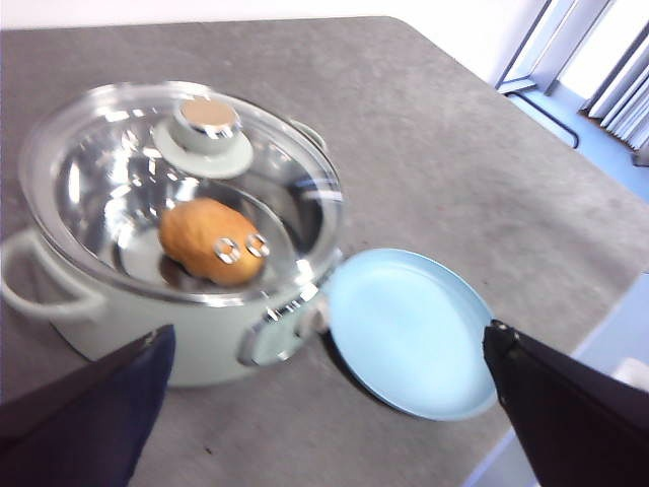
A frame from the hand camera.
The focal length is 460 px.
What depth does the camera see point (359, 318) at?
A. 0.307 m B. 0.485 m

B

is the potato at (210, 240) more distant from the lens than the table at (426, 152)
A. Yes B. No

B

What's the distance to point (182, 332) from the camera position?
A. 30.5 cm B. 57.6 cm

A

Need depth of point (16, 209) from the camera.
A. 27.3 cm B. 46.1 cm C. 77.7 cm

B

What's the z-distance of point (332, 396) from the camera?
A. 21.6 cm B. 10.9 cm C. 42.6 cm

C

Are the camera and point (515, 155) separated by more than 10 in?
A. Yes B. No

A

